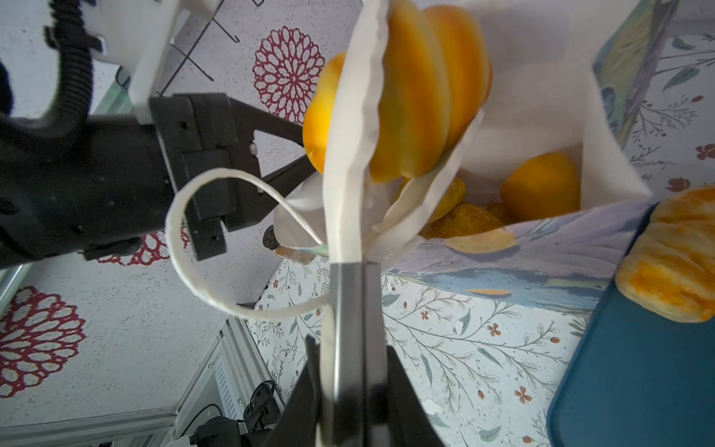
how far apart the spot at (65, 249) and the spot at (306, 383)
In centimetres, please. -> 11.6 centimetres.
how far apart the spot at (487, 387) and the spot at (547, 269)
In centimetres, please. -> 22.1 centimetres.
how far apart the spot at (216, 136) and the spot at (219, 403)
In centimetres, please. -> 63.0 centimetres.
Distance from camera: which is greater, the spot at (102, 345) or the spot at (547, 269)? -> The spot at (102, 345).
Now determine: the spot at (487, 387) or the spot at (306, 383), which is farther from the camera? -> The spot at (487, 387).
